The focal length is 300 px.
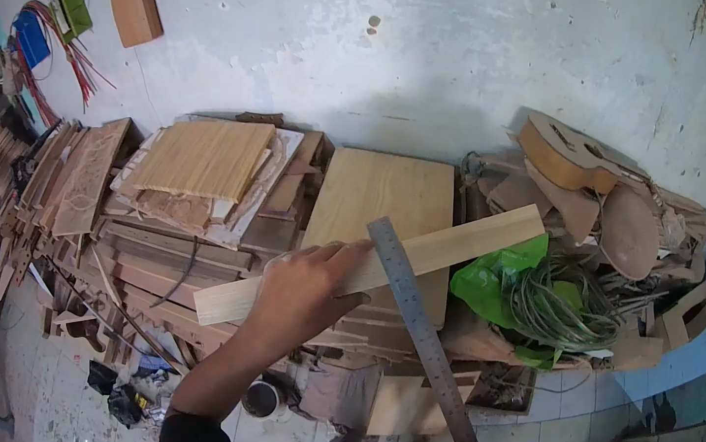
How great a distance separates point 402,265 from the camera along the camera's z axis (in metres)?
0.339

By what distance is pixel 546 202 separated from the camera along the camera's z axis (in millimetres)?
685

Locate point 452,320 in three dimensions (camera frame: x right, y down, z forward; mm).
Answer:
(272, 272, 766)

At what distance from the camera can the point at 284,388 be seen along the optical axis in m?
1.256

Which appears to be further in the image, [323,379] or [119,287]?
[323,379]

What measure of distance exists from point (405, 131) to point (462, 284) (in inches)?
18.56

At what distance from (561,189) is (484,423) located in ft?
3.904

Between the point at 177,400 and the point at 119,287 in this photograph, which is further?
the point at 119,287

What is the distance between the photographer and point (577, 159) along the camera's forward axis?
52.5 centimetres

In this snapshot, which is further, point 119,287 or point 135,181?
point 119,287

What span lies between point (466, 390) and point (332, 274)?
1.030 m

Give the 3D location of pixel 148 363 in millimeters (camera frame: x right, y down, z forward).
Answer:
(-1162, 804, 1277)

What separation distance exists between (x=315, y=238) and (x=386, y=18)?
55.7 centimetres

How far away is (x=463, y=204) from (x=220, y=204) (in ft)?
2.161

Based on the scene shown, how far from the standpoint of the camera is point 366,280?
334 millimetres

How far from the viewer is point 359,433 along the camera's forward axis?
3.651 ft

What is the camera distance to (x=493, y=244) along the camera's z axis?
34.8cm

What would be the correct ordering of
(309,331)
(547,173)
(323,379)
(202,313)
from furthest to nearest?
(323,379), (547,173), (202,313), (309,331)

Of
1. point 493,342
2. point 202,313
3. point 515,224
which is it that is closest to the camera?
point 202,313

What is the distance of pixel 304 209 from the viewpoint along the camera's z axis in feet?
2.656

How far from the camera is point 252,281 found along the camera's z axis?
344mm

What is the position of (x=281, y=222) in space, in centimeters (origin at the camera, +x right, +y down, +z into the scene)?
(-18.7, 0.5, 77.9)

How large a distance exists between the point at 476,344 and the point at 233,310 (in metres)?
0.657
